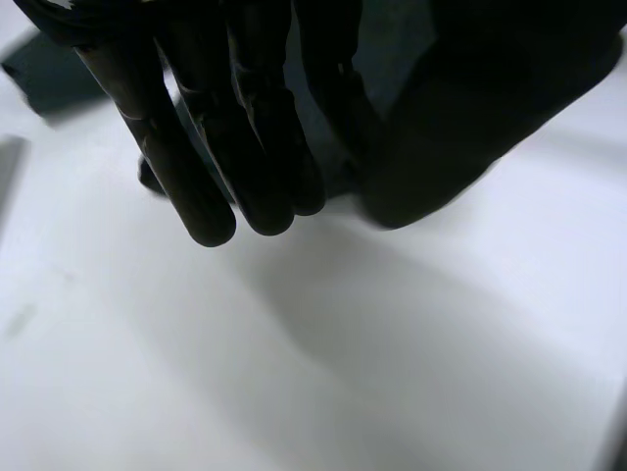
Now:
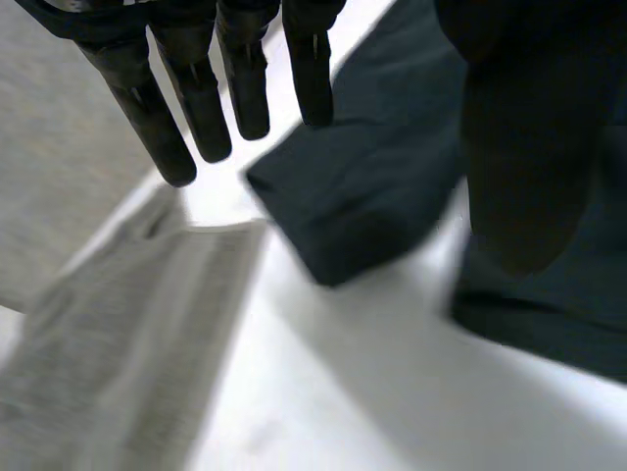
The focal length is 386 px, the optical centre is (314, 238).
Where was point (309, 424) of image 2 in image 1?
[53, 305]
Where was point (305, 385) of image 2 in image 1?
[51, 277]
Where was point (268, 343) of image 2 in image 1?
[21, 253]
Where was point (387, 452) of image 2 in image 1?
[111, 307]
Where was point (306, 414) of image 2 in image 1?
[51, 298]
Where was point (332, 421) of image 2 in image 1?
[72, 297]
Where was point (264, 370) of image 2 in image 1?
[16, 275]
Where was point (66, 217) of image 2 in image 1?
out of view
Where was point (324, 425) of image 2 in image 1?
[65, 302]
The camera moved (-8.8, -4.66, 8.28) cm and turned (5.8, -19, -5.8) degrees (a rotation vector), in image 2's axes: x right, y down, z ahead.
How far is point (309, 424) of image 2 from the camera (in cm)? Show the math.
Match in image 1: (53, 305)
Lens distortion: small
With the camera's turn undone = (53, 305) rotated by (-5.8, 19, 5.8) degrees = (201, 316)
Parallax in x = 201 - 309 = -108 px
Pixels from centre = 201 - 314 = -113 px
Depth = (focal length * move right - pixels from centre * move ahead) / parallax = (386 * (-8.8) - (-113) * 8.28) / (-108) = (-3396.8 - (-935.64)) / (-108) = -2461.16 / (-108) = 22.8 cm
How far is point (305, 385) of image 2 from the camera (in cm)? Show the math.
Match in image 1: (51, 277)
Lens distortion: small
With the camera's turn undone = (51, 277) rotated by (-5.8, 19, 5.8) degrees = (203, 291)
Parallax in x = 203 - 305 = -102 px
Pixels from centre = 203 - 314 = -111 px
Depth = (focal length * move right - pixels from centre * move ahead) / parallax = (386 * (-8.8) - (-111) * 8.28) / (-102) = (-3396.8 - (-919.08)) / (-102) = -2477.72 / (-102) = 24.3 cm
